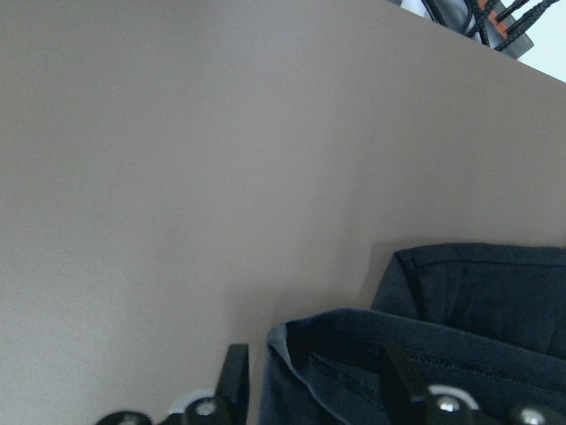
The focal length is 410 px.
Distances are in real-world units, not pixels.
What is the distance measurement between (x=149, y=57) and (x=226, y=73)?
4.5cm

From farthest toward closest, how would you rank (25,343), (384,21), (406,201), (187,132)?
1. (384,21)
2. (406,201)
3. (187,132)
4. (25,343)

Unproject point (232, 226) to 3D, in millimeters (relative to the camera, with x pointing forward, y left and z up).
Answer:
(231, 31, -8)

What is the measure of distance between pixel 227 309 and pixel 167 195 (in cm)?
7.1

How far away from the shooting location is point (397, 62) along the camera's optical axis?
27.7cm

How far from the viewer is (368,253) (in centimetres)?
24.5

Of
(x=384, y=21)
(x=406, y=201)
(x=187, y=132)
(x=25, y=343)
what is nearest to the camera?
(x=25, y=343)

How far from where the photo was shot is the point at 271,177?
0.795 feet

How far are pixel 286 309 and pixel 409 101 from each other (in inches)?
6.25

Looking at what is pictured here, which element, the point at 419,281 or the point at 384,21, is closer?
the point at 419,281

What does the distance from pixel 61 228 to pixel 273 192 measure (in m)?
0.12

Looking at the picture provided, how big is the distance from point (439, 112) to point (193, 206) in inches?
6.90

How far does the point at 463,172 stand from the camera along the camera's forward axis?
27.0 cm

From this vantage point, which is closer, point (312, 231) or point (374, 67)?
point (312, 231)

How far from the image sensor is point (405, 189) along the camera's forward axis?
0.26m

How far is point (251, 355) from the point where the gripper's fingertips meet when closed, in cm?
6.9

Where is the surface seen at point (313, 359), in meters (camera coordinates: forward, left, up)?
(0.215, -0.014, -0.078)

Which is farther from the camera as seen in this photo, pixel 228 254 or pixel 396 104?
pixel 396 104

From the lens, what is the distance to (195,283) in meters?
0.22

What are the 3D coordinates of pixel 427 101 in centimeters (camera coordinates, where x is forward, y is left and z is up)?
(27.6, -9.5, 7.5)

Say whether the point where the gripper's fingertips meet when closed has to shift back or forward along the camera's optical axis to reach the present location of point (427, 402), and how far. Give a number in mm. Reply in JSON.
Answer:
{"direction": "back", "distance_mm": 48}

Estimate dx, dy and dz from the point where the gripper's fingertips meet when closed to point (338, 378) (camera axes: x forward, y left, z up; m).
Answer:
(0.053, -0.015, -0.028)

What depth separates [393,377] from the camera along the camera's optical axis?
0.14 meters

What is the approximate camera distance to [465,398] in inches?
4.50

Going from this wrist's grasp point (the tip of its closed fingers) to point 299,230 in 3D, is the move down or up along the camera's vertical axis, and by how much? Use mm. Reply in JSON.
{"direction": "up", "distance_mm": 47}

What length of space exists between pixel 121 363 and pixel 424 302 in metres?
0.17

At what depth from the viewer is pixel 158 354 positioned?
0.690 ft
